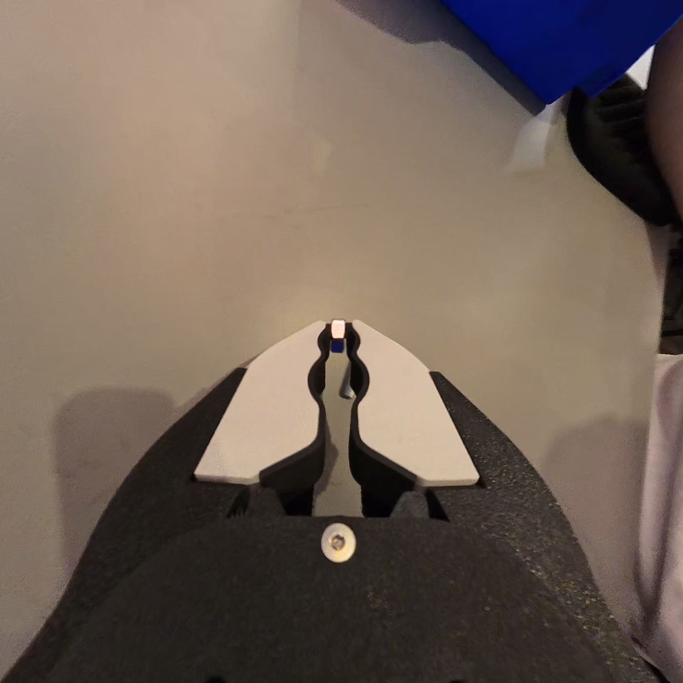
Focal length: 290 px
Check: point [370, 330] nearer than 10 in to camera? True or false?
True
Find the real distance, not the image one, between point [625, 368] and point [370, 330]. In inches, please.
~12.2 in
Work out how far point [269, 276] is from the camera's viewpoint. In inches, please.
~6.8 in
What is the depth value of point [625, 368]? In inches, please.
~10.9 in
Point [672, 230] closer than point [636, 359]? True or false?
False
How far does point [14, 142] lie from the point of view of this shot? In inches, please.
~5.4 in
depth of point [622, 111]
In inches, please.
~11.4 in
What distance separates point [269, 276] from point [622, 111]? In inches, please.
~15.7 in
